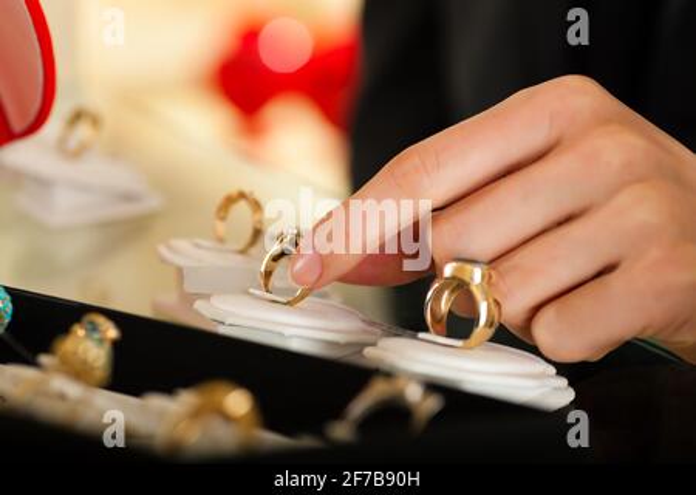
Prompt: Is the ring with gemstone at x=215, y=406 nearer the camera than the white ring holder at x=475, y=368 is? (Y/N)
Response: Y

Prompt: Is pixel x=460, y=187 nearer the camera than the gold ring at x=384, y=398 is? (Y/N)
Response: N

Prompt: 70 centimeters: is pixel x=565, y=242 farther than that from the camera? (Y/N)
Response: N

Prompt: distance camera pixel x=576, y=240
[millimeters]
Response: 482

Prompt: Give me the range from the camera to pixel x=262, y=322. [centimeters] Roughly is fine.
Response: 46

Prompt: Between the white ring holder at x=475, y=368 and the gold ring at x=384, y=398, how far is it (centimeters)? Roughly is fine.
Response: 6

